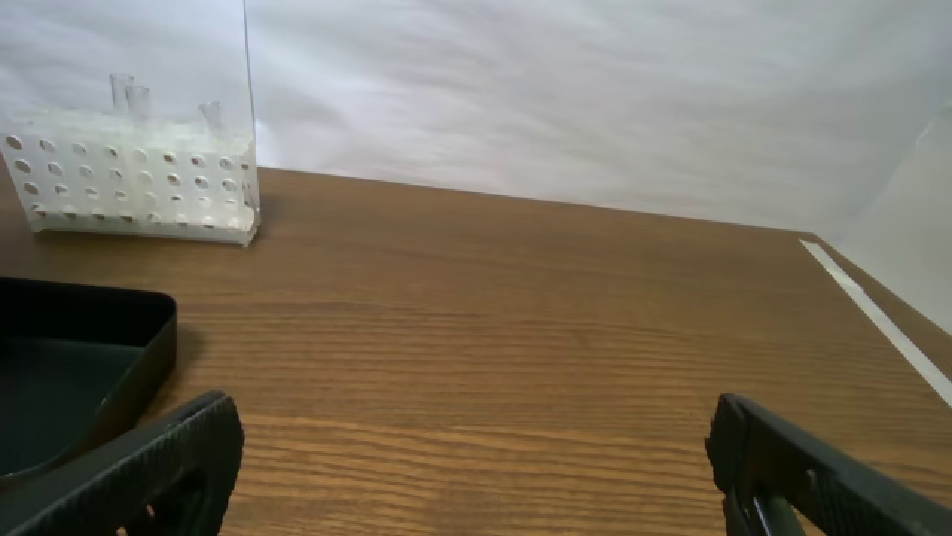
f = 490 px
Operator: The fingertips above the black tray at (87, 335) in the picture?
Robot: No.
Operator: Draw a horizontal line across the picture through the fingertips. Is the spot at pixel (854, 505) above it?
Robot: No.
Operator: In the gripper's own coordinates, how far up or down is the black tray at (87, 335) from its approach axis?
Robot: 12cm down.
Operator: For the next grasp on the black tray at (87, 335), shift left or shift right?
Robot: Left.
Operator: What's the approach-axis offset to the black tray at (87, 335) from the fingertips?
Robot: Roughly 19cm.
